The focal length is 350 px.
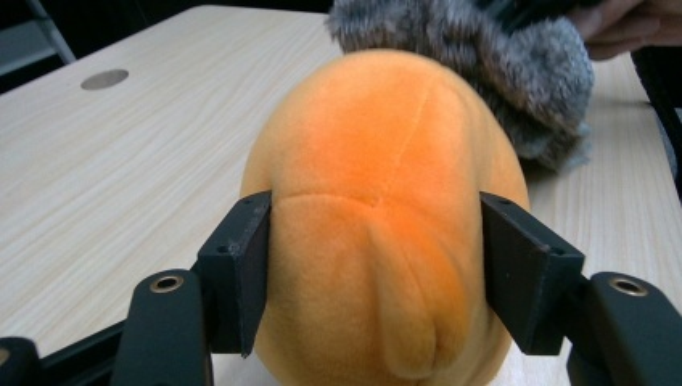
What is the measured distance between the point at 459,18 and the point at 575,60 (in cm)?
5.0

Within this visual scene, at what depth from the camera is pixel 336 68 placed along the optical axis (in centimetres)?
9.4

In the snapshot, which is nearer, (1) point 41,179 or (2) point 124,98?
(1) point 41,179

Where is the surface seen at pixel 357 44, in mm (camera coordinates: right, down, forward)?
(8, -61, 143)

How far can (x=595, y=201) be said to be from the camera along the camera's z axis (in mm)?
208

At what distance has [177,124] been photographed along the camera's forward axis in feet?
0.994

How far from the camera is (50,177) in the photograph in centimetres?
26.2

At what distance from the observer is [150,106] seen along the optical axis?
0.328 metres

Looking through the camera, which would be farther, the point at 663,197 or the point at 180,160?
the point at 180,160

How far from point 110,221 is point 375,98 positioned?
0.213 metres

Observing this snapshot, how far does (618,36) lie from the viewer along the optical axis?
0.625 feet

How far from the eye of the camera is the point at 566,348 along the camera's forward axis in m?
0.144

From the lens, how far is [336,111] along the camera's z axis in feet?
0.283

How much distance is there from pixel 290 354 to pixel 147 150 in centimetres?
25.3

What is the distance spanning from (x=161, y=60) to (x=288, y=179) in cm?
41.0

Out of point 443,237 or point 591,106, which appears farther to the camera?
point 591,106

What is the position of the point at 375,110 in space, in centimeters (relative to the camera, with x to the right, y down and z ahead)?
(0.9, -2.0, 8.6)

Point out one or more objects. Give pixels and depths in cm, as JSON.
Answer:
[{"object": "orange plush", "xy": [378, 200], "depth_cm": 7.7}]
